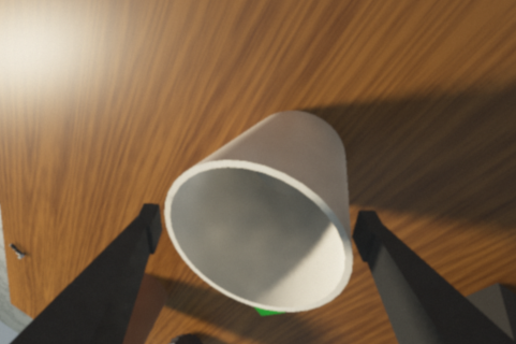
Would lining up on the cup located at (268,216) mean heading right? yep
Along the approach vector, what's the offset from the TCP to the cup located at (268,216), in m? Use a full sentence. In the gripper's forward direction, the gap from the tips to the cup located at (268,216) measures 0.049 m.
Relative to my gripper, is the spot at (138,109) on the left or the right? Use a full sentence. In this image, the spot at (138,109) sits on the gripper's left.
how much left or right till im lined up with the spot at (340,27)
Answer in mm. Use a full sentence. Taken left-right from the claw, the spot at (340,27) is located 40 mm right.
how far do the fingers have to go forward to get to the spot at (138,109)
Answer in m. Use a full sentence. Projected onto the approach axis, the distance from the fingertips to the spot at (138,109) comes to 0.110 m.
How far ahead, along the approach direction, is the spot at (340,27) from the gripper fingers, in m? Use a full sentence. The forward distance from the fingertips along the approach axis to the spot at (340,27) is 0.057 m.
